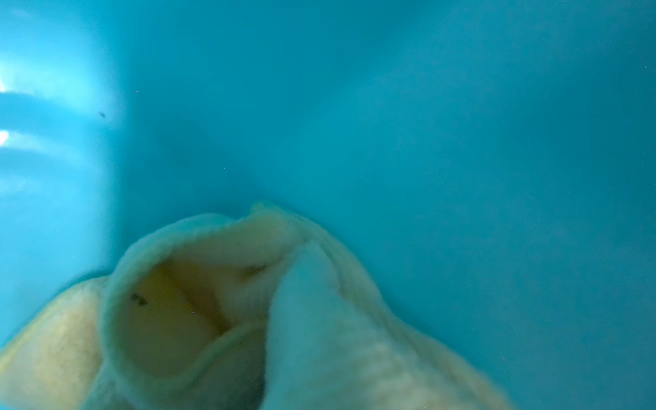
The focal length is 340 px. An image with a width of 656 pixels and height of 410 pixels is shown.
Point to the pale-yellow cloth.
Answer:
[203,336]

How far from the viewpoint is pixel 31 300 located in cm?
9.1

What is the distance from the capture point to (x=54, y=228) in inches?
3.30

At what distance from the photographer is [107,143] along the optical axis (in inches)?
3.15

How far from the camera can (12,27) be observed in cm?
6.1

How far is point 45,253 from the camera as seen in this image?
3.39 inches

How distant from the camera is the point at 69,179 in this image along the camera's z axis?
81mm

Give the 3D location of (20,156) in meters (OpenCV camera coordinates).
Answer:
(-0.071, -0.010, 0.074)

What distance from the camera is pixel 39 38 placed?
0.209 ft

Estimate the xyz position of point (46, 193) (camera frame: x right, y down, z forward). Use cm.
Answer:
(-7.0, -0.3, 8.0)

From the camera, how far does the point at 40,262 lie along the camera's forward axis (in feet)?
0.284
